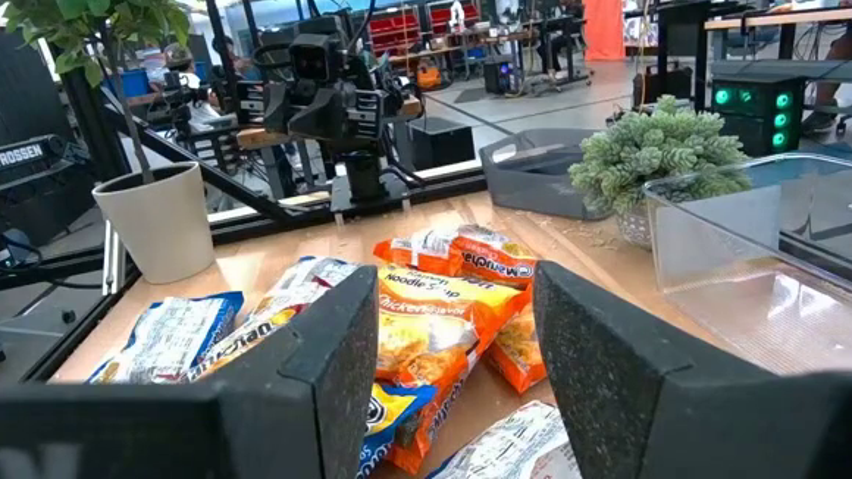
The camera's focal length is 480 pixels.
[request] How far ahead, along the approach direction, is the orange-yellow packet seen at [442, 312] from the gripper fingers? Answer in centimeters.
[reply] about 17.9 centimeters
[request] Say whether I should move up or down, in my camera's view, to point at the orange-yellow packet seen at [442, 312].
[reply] down
